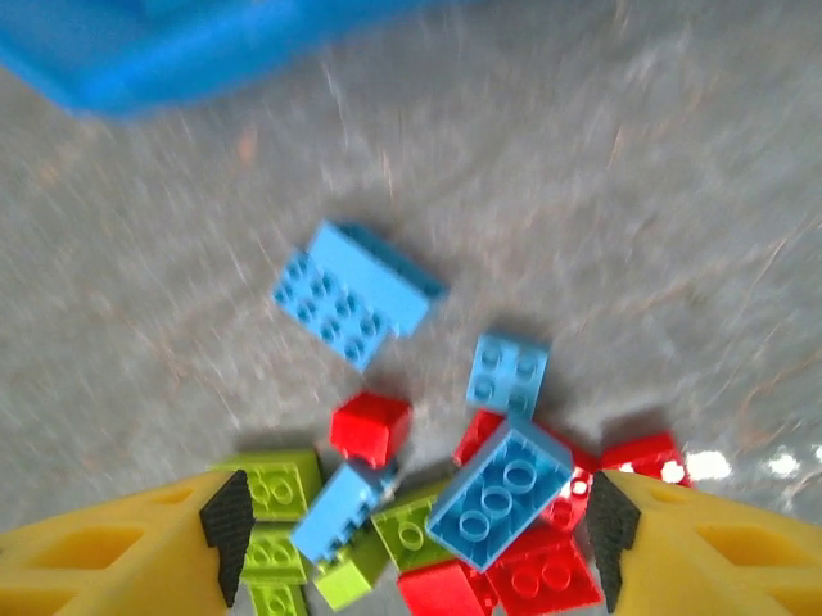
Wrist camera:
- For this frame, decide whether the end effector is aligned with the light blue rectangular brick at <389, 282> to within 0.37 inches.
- No
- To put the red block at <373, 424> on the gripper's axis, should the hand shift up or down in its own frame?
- Go down.
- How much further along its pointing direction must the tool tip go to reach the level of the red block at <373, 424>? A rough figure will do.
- Around 5 inches to go.
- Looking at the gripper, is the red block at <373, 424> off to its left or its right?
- Left, as far as I can tell.
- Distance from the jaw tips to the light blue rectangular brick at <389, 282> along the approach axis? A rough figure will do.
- Estimated 5 inches.
